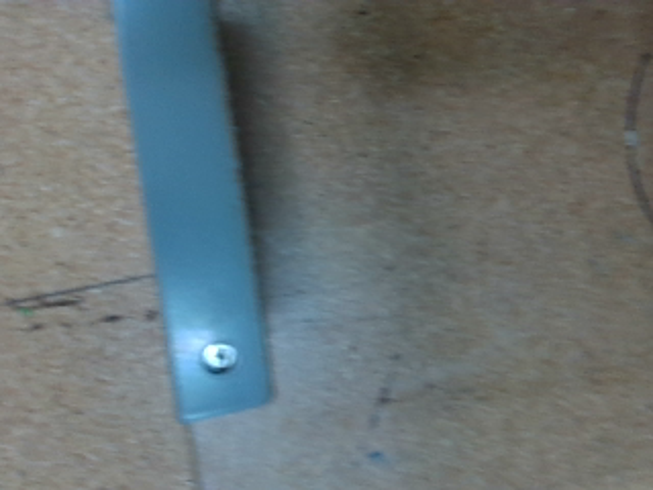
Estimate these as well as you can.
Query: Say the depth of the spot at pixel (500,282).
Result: 21.8 cm
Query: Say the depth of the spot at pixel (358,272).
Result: 21.4 cm
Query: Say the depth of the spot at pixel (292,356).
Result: 21.5 cm
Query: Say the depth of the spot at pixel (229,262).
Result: 14.6 cm
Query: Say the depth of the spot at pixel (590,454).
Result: 22.6 cm
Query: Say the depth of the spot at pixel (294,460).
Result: 21.8 cm
